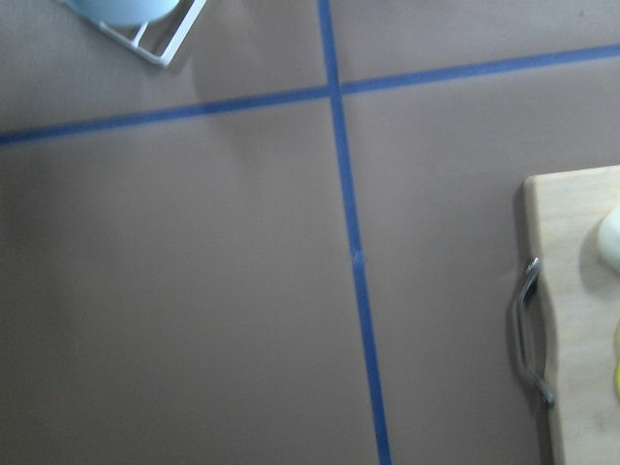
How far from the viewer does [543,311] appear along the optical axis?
362 mm

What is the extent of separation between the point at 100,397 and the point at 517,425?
0.344m

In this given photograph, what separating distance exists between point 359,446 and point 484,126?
11.05 inches

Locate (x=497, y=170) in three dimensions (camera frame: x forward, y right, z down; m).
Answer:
(0.366, 0.152, -0.052)

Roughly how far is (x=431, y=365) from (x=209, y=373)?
0.182m

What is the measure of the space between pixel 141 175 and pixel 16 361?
18.6 cm

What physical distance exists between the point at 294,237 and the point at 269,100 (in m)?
0.114

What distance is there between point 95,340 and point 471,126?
1.162 ft

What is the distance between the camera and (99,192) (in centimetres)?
36.9

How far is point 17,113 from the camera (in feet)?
1.207

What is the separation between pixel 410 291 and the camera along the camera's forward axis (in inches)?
14.48

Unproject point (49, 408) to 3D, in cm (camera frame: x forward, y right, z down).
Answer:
(37.1, -21.6, 14.4)

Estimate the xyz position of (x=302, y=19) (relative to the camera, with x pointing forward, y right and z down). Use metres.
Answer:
(0.365, -0.006, -0.174)

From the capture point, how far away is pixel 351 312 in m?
0.368

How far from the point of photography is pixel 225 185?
368mm

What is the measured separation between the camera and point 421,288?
1.206ft

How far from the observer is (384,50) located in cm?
36.5

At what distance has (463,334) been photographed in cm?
36.8
